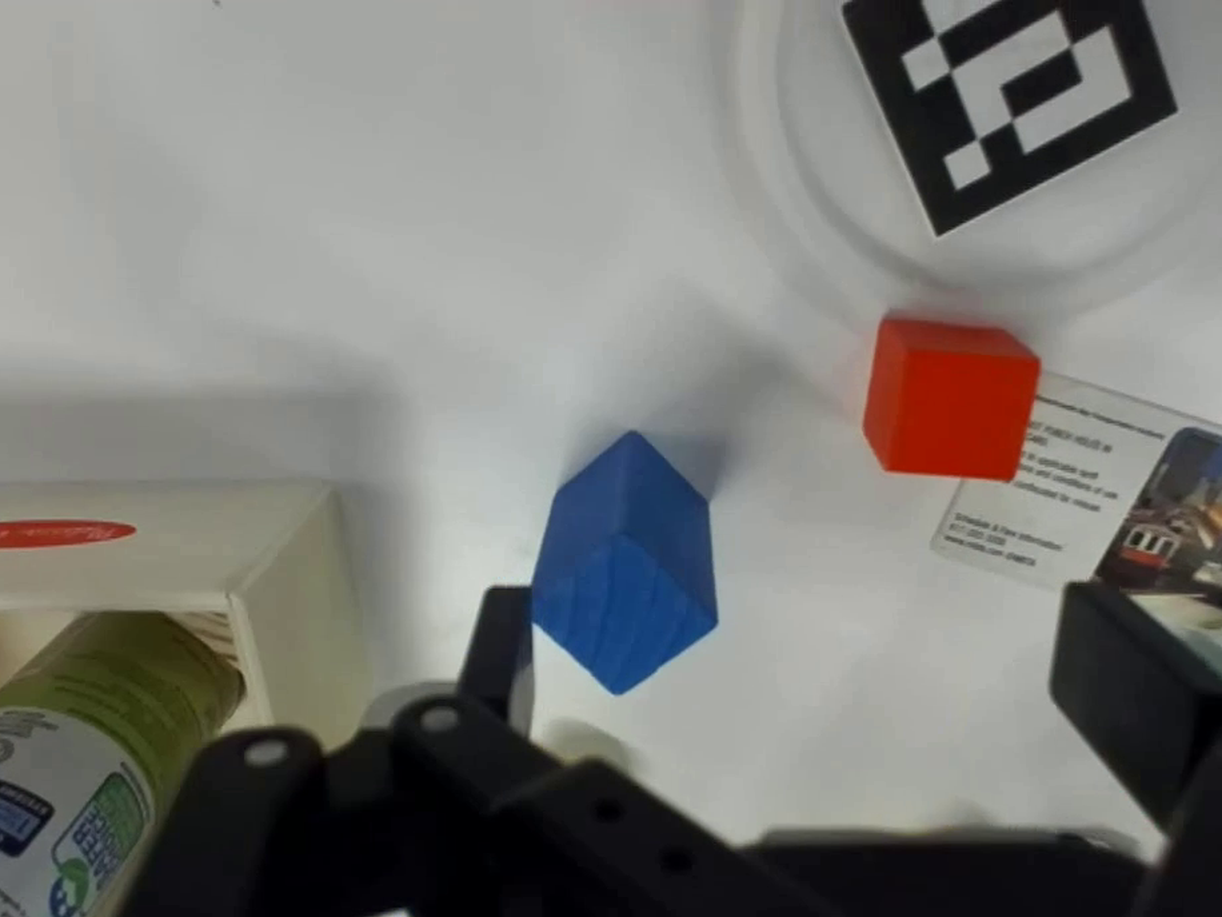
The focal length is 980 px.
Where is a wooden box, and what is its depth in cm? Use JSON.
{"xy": [60, 535], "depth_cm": 24.0}
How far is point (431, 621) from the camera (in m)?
0.28
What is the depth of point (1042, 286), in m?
0.23
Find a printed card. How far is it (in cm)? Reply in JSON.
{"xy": [1054, 494], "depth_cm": 25.2}
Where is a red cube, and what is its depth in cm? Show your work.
Position in the image: (955, 402)
Edges: (867, 390), (1033, 410)
Size in pixels = sqrt((1033 - 867)**2 + (410 - 390)**2) = 167 px
True size ~ 3.7 cm
Distance from the camera = focal length * true size / size in pixels = 980 * 3.7 / 167 = 21.7 cm
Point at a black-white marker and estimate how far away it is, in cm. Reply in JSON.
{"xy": [1009, 108], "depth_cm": 21.4}
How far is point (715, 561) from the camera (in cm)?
26.8
